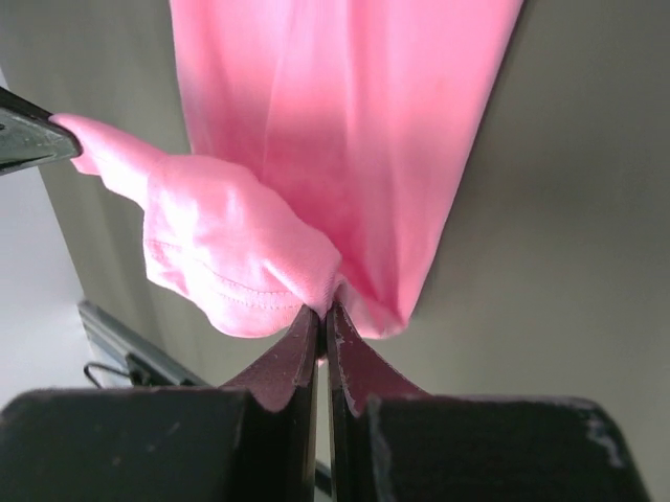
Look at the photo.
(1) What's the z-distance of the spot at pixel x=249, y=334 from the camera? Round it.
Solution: 16 cm
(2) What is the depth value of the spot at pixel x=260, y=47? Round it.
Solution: 23 cm
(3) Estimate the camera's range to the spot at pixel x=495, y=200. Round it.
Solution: 18 cm
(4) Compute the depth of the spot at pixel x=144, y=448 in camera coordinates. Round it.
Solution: 3 cm
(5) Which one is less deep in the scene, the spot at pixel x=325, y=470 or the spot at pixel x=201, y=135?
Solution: The spot at pixel x=325, y=470
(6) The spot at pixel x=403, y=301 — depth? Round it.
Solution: 23 cm
